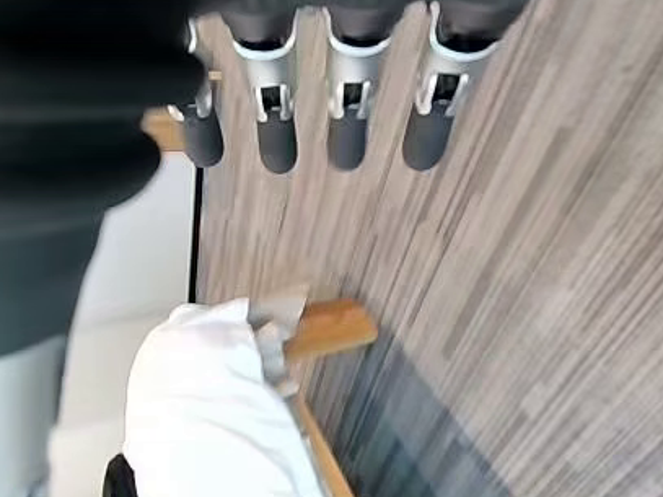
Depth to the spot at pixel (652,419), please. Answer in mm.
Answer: about 739 mm
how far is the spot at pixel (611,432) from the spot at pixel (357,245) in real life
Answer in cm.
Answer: about 60.3 cm
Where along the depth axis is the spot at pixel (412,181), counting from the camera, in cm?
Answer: about 101.4 cm
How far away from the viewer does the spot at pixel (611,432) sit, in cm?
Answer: about 78.8 cm
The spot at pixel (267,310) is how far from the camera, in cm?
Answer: about 108.2 cm
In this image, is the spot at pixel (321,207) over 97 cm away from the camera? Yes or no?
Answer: yes
